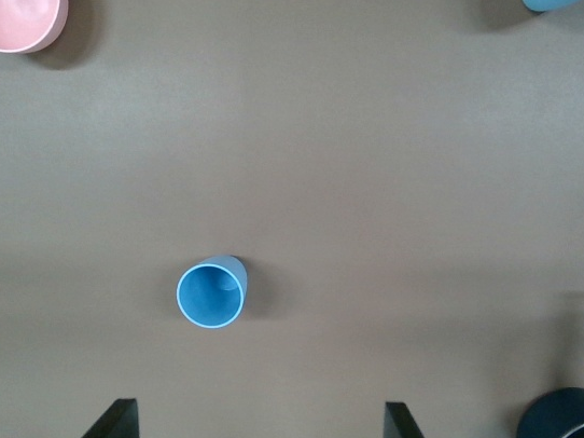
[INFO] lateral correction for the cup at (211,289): left
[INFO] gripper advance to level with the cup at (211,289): 41 cm
